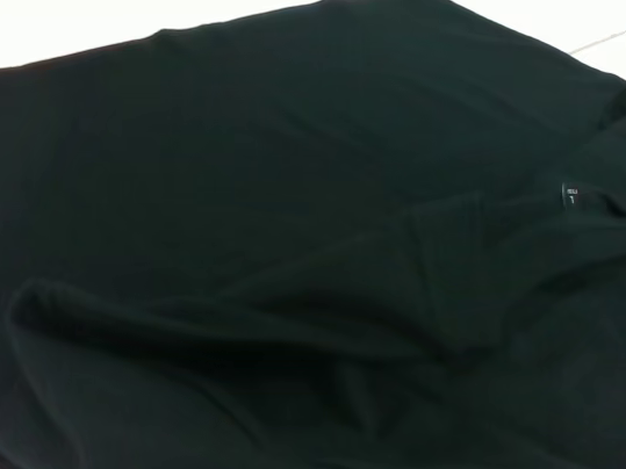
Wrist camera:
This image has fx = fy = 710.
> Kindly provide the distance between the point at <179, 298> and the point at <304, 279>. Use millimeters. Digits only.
58
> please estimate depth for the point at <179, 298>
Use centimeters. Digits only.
31
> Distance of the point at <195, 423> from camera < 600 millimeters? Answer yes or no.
yes
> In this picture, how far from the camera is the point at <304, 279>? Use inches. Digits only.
13
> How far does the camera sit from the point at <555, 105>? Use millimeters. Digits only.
507
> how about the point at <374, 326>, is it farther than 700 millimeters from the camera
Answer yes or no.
no
